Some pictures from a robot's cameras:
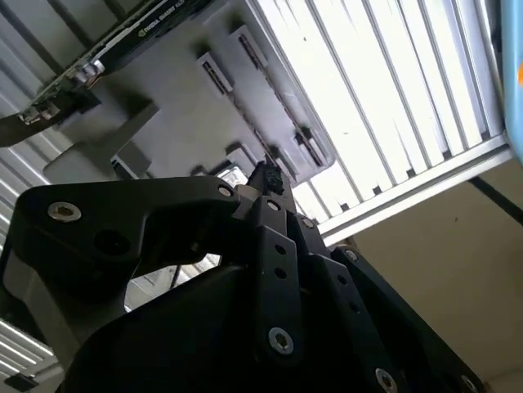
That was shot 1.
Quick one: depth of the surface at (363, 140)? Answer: Close to 33.0 cm.
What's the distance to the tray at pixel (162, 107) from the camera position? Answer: Depth: 30.1 cm.
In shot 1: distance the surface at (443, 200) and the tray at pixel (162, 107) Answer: I'd say 128.3 cm.
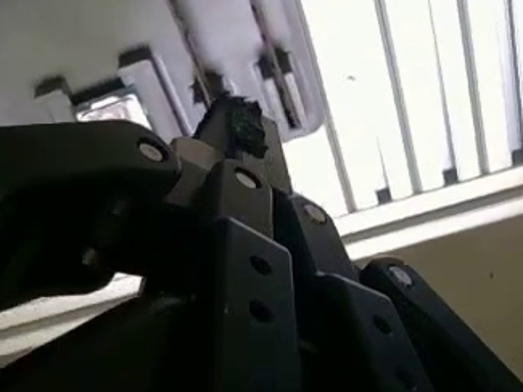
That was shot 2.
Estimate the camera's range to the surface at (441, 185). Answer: The depth is 38.2 cm.
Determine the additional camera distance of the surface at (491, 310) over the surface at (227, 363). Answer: The gap is 139.9 cm.
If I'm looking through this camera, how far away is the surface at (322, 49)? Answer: Estimated at 32.7 cm.
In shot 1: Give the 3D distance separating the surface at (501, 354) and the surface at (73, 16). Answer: They're about 240.1 cm apart.
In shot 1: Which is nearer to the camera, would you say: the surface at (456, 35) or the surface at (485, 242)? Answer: The surface at (456, 35) is nearer.
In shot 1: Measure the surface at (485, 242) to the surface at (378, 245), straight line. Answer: Around 47.2 cm.
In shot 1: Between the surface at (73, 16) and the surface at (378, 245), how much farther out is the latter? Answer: Approximately 111.8 cm.
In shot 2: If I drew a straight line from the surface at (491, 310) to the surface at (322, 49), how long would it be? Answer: The distance is about 128.5 cm.
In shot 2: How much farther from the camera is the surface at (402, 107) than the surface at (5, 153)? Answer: by 26.2 cm
